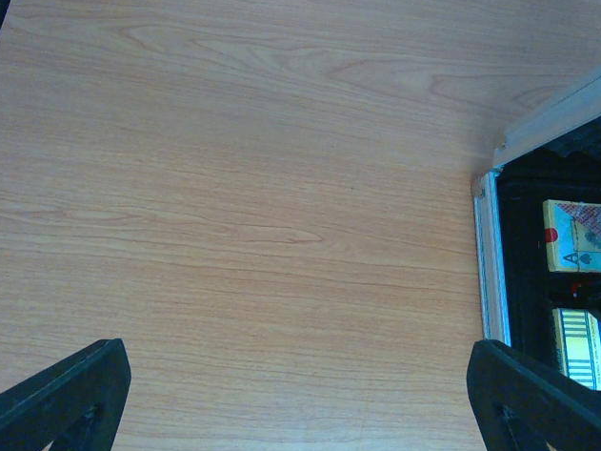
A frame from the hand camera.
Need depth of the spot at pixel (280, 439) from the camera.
I'd estimate 0.293 meters.
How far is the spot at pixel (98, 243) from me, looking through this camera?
That's 0.309 meters.
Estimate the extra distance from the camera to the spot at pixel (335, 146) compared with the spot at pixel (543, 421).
Roughly 0.286 meters.
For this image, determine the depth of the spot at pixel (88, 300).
It's roughly 0.298 meters from the lens.
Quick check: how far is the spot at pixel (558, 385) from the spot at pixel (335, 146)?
About 0.305 meters apart.
